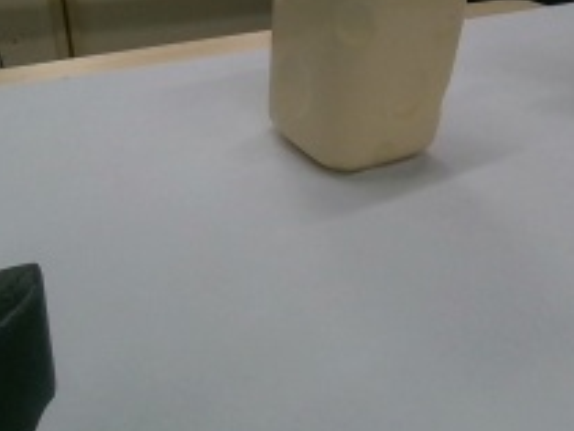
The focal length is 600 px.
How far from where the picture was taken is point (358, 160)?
325 millimetres

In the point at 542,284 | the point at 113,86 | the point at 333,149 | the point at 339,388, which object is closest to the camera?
the point at 339,388

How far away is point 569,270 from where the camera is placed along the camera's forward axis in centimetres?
27.4

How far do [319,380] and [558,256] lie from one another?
142 millimetres

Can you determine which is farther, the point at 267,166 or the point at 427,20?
the point at 267,166

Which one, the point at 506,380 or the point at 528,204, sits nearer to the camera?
the point at 506,380

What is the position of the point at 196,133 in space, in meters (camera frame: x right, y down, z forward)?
(-0.055, -0.050, 0.364)

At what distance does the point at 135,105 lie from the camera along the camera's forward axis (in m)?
0.391

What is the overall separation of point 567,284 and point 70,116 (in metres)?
0.296

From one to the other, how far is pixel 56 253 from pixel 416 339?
15.8cm

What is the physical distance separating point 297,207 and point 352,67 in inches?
2.88

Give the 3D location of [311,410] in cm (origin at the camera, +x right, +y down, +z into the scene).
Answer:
(0.8, 6.6, 19.9)

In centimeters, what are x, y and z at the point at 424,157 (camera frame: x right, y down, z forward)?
(8.0, -3.4, 35.6)

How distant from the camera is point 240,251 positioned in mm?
271

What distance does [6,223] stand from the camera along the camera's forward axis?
10.87 inches

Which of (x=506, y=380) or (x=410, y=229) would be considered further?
(x=410, y=229)

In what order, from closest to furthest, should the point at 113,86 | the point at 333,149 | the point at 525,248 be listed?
the point at 525,248
the point at 333,149
the point at 113,86

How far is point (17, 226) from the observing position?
0.275 meters

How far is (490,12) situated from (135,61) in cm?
42.3

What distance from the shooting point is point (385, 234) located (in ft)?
0.949

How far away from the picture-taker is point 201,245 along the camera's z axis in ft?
0.890

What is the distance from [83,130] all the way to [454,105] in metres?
0.251

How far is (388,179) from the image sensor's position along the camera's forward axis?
13.11 inches
